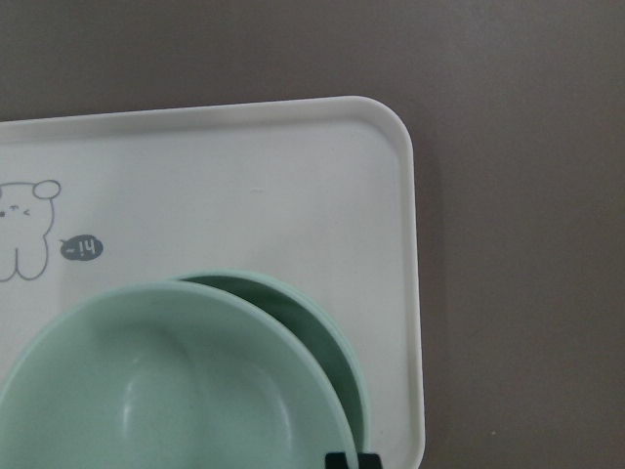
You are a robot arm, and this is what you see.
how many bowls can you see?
there are two bowls.

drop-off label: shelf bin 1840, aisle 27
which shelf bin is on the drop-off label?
it's shelf bin 1840.

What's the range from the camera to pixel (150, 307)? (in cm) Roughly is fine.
20

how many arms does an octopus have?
an octopus has eight arms.

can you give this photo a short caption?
pale green bowls over a white tray with a cute cartoon on it.

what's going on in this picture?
two pale green bowls overlap above a white tray printed with a cartoon animal, with the tray sitting on a dark brownish-grey surface.

